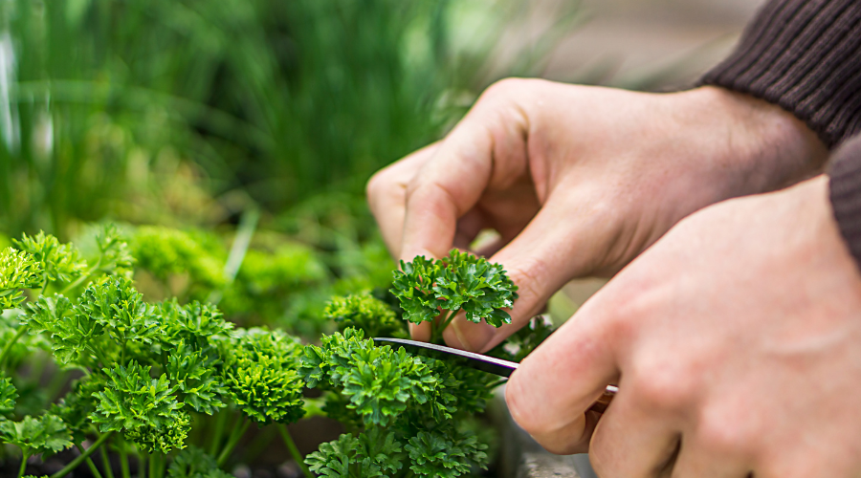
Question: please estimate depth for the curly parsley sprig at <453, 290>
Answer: approx. 23.6 centimeters

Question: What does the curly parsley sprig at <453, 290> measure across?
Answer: approx. 4.4 centimeters

